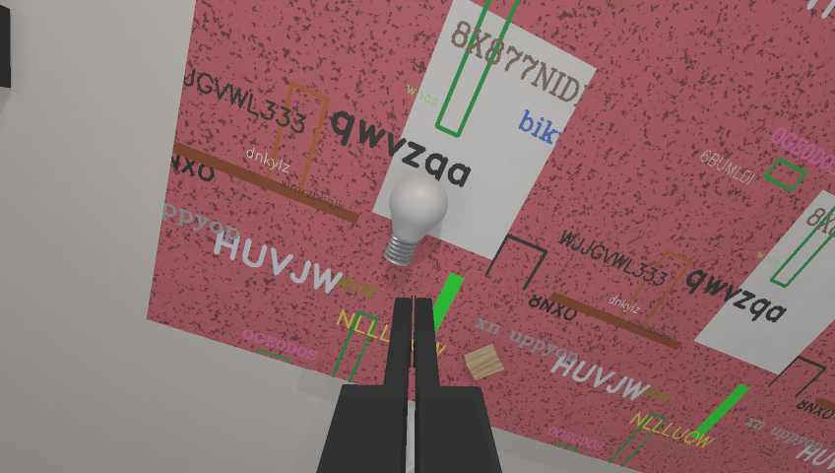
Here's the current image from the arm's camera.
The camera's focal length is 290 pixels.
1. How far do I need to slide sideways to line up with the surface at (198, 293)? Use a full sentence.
The left/right displacement of the surface at (198, 293) relative to the tool tip is 23.1cm left.
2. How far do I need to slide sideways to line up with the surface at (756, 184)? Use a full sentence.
The left/right displacement of the surface at (756, 184) relative to the tool tip is 33.2cm right.
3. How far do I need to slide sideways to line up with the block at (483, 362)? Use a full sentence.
The left/right displacement of the block at (483, 362) relative to the tool tip is 7.7cm right.
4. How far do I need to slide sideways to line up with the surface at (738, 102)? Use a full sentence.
The left/right displacement of the surface at (738, 102) relative to the tool tip is 28.7cm right.
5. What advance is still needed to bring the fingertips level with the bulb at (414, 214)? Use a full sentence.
The fingertips would draw level with the bulb at (414, 214) after a forward move of 10.9cm.
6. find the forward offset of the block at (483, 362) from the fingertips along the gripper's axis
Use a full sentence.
Only counting the approach direction, the block at (483, 362) is forward of the fingertip plane by 14.2cm.
